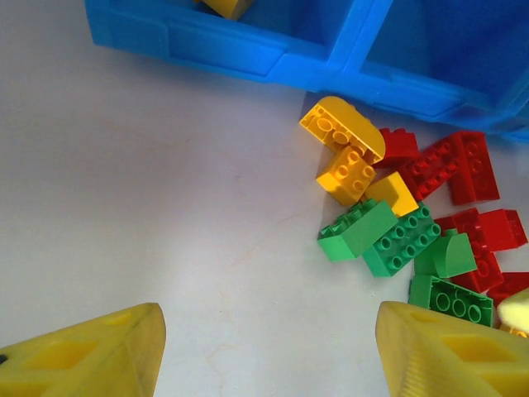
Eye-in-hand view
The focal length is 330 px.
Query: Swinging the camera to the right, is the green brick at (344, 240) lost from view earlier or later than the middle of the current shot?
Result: later
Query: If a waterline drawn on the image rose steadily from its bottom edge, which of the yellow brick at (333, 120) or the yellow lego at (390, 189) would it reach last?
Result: the yellow brick
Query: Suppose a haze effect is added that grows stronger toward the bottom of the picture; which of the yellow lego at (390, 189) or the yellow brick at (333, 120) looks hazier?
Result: the yellow lego
